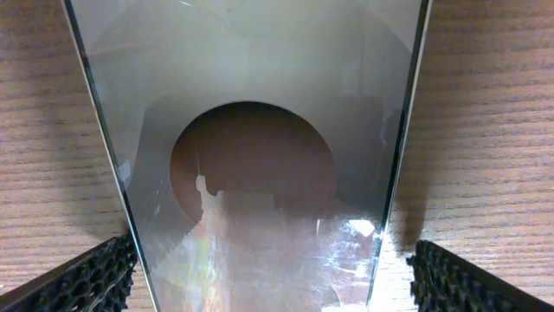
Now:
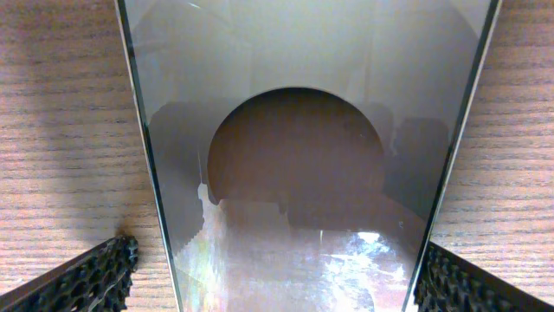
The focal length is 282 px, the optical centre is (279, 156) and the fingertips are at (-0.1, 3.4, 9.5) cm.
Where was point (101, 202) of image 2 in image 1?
[105, 199]
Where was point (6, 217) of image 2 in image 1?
[14, 216]
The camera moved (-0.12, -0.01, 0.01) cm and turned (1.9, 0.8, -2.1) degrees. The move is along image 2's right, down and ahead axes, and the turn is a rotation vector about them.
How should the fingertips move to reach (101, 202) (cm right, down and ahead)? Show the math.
Same point in image 1: (105, 199)
Lens distortion: small
With the camera's turn undone = (105, 199) rotated by (-1.9, -0.8, 2.1) degrees = (97, 202)
Shift in x = 97 − 101 = -4 px, too small to triangulate
Depth ≈ 8.8 cm
Right of the camera = (x − centre x) × depth / focal length = (101 − 279) × 8.8 / 282 = -5.6 cm
Down from the camera = (y − centre y) × depth / focal length = (202 − 156) × 8.8 / 282 = 1.4 cm
Offset = (right, down, depth) − fingertips = (-5.6, 1.4, 8.8) − (-0.1, 3.4, 9.5) = (-5.5, -2.0, -0.7) cm
Between the fingers? no
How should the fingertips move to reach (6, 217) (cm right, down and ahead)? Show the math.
Same point in image 1: (14, 216)
Lens distortion: small
With the camera's turn undone = (14, 216) rotated by (-1.9, -0.8, 2.1) degrees = (2, 217)
Shift in x = 2 − 6 = -4 px, too small to triangulate
Depth ≈ 9.1 cm
Right of the camera = (x − centre x) × depth / focal length = (6 − 279) × 9.1 / 282 = -8.8 cm
Down from the camera = (y − centre y) × depth / focal length = (217 − 156) × 9.1 / 282 = 2.0 cm
Offset = (right, down, depth) − fingertips = (-8.8, 2.0, 9.1) − (-0.1, 3.4, 9.5) = (-8.7, -1.4, -0.4) cm
Between the fingers? no
